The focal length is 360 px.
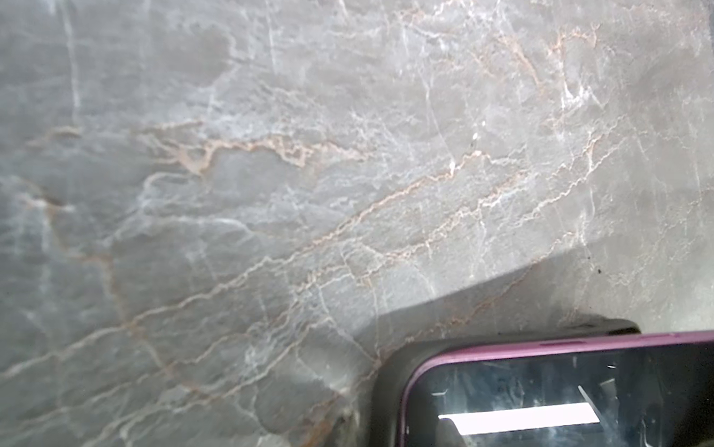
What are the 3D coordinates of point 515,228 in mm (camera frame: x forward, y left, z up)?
(134, -62, -2)

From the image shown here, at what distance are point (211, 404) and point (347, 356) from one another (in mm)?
34

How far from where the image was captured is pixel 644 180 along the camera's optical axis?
187 mm

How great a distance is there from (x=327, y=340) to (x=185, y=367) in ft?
0.111

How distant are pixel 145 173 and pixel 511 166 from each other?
119 millimetres

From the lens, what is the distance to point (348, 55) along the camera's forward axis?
0.338 ft

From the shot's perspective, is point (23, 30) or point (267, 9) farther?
point (267, 9)

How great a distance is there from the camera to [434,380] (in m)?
0.095

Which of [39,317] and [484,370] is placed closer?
[39,317]

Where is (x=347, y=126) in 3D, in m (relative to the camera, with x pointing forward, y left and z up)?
(0.102, 0.002, 0.026)

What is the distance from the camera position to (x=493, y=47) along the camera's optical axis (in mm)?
132

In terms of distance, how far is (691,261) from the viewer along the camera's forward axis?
0.216 meters

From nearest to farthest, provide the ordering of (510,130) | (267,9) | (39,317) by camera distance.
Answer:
1. (39,317)
2. (267,9)
3. (510,130)

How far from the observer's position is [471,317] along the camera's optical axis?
4.80 inches

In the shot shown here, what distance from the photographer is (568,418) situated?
0.351ft

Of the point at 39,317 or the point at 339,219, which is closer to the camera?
the point at 39,317

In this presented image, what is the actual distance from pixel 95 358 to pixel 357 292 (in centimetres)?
5.9

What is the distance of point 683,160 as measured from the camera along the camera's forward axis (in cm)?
21.3

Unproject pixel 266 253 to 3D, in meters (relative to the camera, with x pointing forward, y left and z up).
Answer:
(0.091, 0.022, -0.007)

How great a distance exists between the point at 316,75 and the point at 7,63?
60 millimetres

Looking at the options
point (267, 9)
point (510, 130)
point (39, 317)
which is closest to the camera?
point (39, 317)

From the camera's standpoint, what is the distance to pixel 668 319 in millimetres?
197

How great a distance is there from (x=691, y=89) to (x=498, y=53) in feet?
0.643
